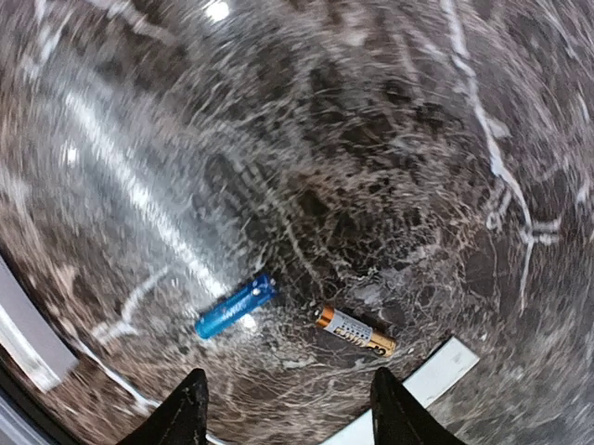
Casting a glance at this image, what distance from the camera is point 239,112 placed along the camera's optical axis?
117 mm

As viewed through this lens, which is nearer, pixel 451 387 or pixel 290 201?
pixel 290 201

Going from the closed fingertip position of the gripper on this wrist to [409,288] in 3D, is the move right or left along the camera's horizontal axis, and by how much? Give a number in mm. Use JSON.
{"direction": "right", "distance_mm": 55}

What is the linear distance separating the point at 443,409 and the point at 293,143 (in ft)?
0.589

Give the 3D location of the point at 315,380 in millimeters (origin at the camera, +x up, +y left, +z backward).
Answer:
(-81, -14, -150)

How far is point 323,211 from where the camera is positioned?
0.418 feet

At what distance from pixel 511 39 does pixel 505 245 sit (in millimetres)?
100

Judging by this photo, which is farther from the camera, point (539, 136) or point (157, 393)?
point (157, 393)

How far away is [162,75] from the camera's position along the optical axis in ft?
0.371

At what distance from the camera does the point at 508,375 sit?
154 mm

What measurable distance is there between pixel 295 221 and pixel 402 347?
0.280ft

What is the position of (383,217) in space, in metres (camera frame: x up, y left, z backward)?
(0.002, -0.040, -0.128)

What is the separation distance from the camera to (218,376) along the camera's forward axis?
15.0cm

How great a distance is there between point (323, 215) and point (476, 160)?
0.073 m

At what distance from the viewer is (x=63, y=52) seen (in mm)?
108

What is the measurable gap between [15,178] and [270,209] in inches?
5.40

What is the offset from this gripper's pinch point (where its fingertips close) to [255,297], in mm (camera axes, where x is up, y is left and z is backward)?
(22, 14, -34)

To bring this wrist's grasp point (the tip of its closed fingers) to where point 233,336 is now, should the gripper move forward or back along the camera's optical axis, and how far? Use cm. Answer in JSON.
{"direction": "forward", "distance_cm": 4.9}

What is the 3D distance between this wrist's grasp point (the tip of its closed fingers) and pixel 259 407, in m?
0.082

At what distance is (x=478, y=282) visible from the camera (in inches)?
5.37

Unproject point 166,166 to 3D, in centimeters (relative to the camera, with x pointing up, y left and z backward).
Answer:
(2.3, 5.0, -12.3)

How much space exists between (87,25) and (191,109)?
70 millimetres

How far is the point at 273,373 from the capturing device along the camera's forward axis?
149 millimetres

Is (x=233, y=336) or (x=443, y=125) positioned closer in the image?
(x=443, y=125)

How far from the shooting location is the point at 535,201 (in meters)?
0.126
